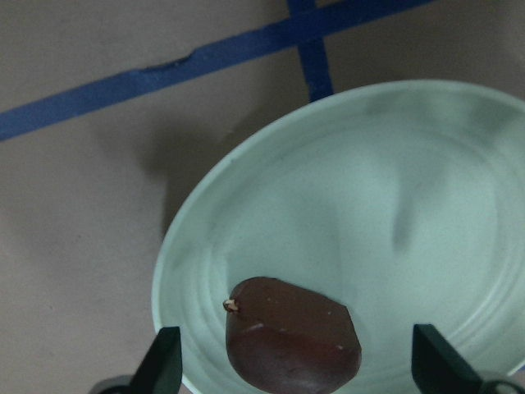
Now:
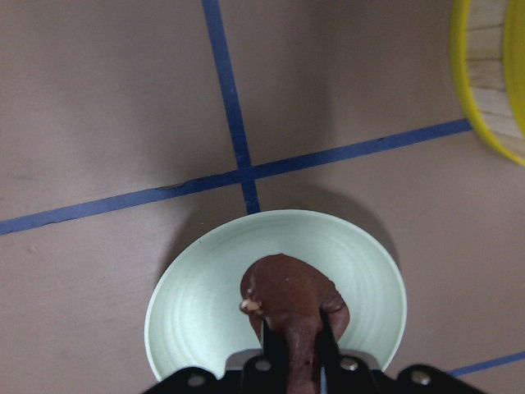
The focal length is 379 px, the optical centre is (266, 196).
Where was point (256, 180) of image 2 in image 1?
[325, 39]
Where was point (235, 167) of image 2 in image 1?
[286, 14]
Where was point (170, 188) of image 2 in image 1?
[165, 67]
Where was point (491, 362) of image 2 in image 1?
out of view
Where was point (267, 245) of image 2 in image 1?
[349, 163]
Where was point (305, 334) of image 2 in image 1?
moved
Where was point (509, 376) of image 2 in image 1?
out of view
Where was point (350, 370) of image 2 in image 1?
on the gripper
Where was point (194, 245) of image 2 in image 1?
[220, 169]
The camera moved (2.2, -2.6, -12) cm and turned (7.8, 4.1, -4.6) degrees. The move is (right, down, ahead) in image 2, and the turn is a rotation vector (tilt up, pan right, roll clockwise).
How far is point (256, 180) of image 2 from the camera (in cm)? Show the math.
Same point in image 1: (325, 39)
Lens distortion: small
Corrected for the turn = (325, 39) rotated by (-7.8, -4.1, 4.6) degrees = (305, 101)
Parallax in y = 101 − 180 = -79 px
Pixels from centre = 101 − 196 = -95 px
Depth = (focal length × move down − pixels from centre × move ahead) ÷ parallax = (379 × (-2.6) − (-95) × (-12)) ÷ (-79) = (-985.4 − 1140) ÷ (-79) = -2125.4 ÷ (-79) = 26.9 cm
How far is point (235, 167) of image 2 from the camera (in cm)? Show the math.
Same point in image 1: (286, 14)
Lens distortion: small
Corrected for the turn = (286, 14) rotated by (-7.8, -4.1, 4.6) degrees = (270, 75)
Parallax in y = 75 − 167 = -92 px
Pixels from centre = 75 − 196 = -121 px
Depth = (focal length × move down − pixels from centre × move ahead) ÷ parallax = (379 × (-2.6) − (-121) × (-12)) ÷ (-92) = (-985.4 − 1452) ÷ (-92) = -2437.4 ÷ (-92) = 26.5 cm
